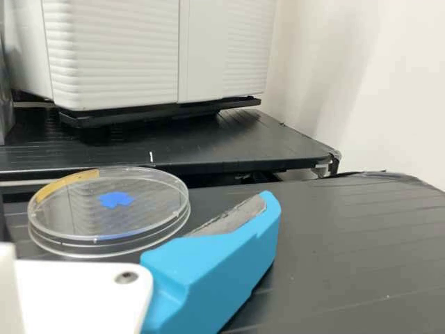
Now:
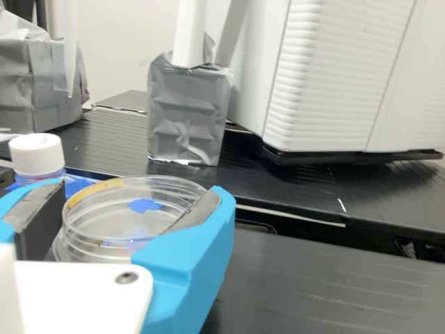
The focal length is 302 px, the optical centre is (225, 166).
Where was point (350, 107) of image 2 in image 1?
[145, 55]
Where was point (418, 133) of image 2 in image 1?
[228, 81]
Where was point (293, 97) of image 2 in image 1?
[67, 45]
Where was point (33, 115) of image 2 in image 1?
out of view
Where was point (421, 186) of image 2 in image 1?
[239, 129]
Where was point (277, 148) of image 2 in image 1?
[70, 109]
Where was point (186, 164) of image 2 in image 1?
out of view
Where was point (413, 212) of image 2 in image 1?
[221, 150]
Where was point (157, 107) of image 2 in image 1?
out of view
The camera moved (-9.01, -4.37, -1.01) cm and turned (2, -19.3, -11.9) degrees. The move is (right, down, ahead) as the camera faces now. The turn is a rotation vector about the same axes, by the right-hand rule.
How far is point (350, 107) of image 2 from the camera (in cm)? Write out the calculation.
Match in image 1: (145, 55)
Lens distortion: small
Without the rotation = (145, 55) rotated by (-2, 19.3, 11.9) degrees = (271, 66)
Parallax in x = 271 - 350 = -79 px
Pixels from centre = 271 - 225 = 46 px
Depth = (focal length * move right - pixels from centre * move ahead) / parallax = (302 * (-9.01) - 46 * (-1.01)) / (-79) = (-2721.02 - (-46.46)) / (-79) = -2674.56 / (-79) = 33.9 cm
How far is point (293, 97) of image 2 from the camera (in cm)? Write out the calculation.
Match in image 1: (67, 45)
Lens distortion: small
Without the rotation = (67, 45) rotated by (-2, 19.3, 11.9) degrees = (205, 51)
Parallax in x = 205 - 293 = -88 px
Pixels from centre = 205 - 225 = -20 px
Depth = (focal length * move right - pixels from centre * move ahead) / parallax = (302 * (-9.01) - (-20) * (-1.01)) / (-88) = (-2721.02 - 20.2) / (-88) = -2741.22 / (-88) = 31.2 cm
